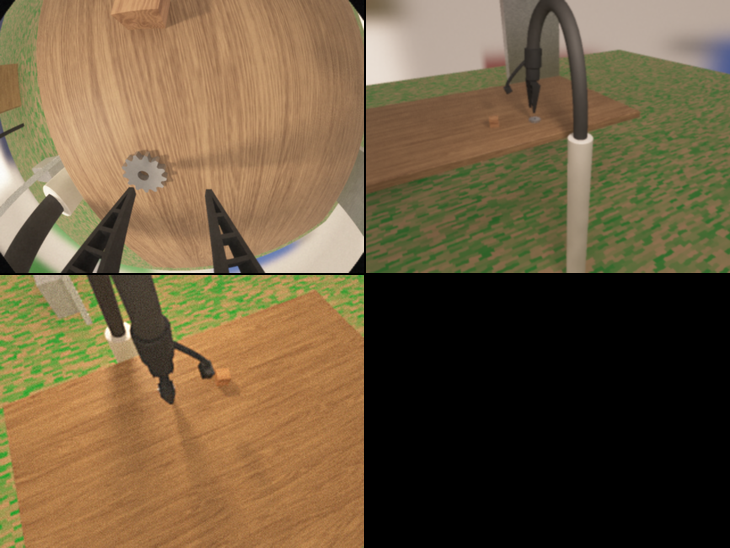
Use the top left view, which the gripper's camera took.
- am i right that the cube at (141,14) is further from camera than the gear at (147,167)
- no
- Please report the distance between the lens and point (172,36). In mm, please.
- 97 mm from the camera.
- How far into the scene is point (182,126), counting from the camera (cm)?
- 12.8 cm, roughly.
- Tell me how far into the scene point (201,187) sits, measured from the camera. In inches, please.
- Approximately 6.1 in.
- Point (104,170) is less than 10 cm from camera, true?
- no
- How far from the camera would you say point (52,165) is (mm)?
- Depth: 843 mm.
